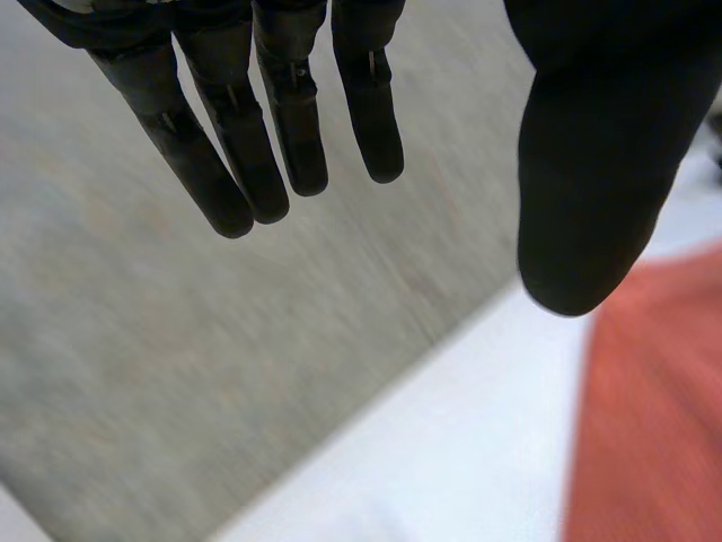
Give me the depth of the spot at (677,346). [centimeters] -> 35.9 cm
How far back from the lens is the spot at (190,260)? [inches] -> 23.3 in
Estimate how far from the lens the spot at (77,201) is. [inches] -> 21.3 in
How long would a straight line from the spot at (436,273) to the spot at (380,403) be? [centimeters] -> 24.8 cm
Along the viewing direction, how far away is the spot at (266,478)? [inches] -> 25.3 in
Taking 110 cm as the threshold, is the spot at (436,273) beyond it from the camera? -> no
